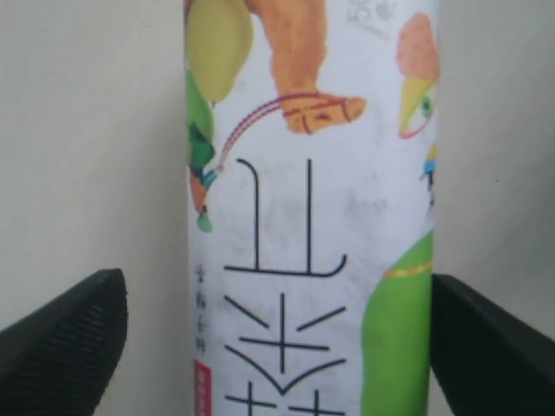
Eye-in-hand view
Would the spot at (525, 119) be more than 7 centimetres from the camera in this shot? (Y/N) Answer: Y
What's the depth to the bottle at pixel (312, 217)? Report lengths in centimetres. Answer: about 9.1 centimetres
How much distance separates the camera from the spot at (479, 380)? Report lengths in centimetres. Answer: about 9.2 centimetres
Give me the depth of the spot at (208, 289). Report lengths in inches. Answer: about 3.9 inches
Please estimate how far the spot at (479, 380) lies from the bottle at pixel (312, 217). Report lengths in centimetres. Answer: about 5.0 centimetres
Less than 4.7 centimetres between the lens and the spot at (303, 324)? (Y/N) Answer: N
